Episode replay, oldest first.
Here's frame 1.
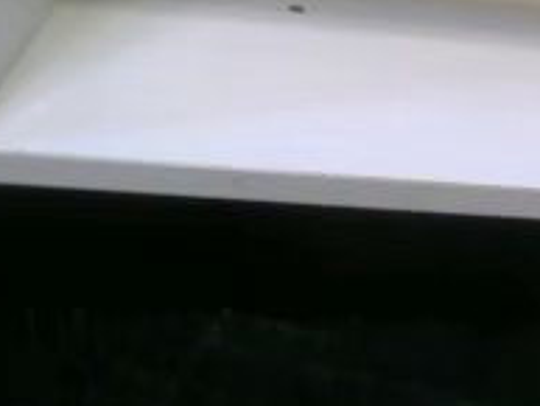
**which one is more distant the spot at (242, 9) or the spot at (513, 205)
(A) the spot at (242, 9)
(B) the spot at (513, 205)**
(A)

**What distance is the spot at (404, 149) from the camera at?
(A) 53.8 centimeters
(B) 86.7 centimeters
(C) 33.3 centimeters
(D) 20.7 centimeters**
(C)

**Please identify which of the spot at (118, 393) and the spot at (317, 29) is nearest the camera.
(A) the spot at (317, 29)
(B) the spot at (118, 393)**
(B)

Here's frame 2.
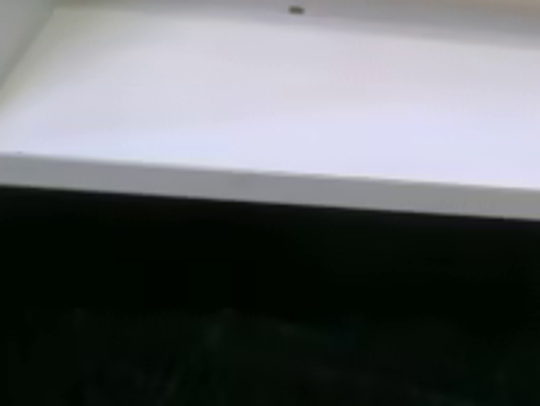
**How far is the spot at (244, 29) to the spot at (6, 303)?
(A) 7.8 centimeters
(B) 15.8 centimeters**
(B)

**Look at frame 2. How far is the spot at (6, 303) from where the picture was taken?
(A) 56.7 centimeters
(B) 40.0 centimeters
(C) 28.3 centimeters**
(B)

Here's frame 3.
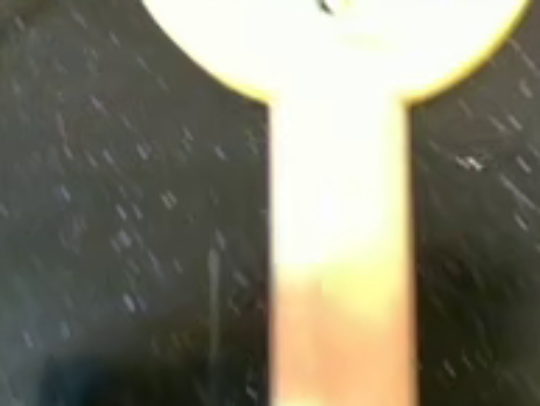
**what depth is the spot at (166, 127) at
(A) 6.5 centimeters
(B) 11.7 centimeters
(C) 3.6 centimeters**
(B)

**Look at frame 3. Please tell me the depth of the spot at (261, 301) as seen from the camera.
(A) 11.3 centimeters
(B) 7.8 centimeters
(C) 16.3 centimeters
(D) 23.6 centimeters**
(A)

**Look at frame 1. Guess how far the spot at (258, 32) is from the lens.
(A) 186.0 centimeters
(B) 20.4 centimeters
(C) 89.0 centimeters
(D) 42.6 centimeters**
(D)

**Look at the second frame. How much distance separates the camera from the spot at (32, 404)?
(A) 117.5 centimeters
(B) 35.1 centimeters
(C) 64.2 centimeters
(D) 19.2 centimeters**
(B)

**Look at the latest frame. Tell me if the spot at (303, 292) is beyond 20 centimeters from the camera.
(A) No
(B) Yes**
(A)

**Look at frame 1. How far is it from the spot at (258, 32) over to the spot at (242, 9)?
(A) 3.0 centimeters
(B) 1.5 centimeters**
(A)

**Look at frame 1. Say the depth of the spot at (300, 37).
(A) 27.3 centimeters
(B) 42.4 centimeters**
(B)

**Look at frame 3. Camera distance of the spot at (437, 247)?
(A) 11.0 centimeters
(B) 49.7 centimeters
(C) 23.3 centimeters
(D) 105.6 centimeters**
(A)

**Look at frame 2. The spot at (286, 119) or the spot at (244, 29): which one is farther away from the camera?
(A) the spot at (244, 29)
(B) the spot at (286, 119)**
(A)

